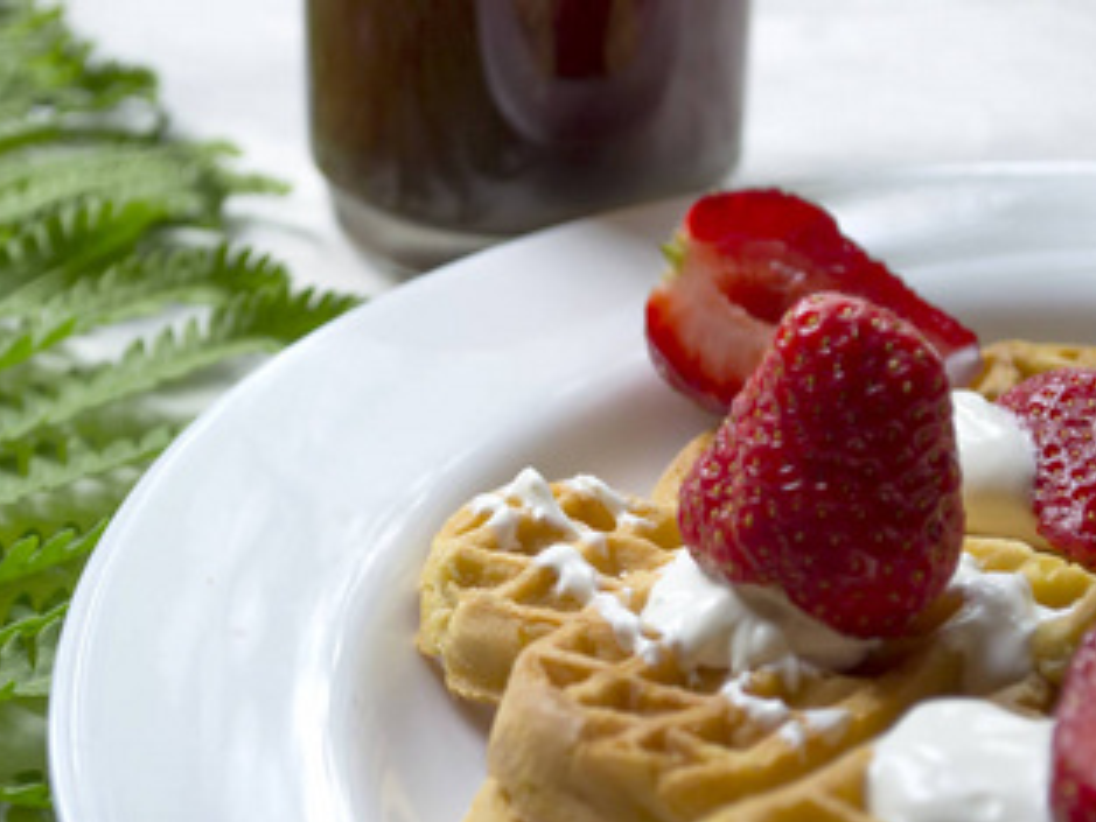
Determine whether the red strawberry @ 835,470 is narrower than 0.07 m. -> Yes.
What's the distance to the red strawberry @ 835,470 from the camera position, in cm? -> About 39.2 cm.
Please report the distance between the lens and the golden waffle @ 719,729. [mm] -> About 390 mm.
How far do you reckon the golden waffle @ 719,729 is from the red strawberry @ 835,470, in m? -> About 0.037 m.
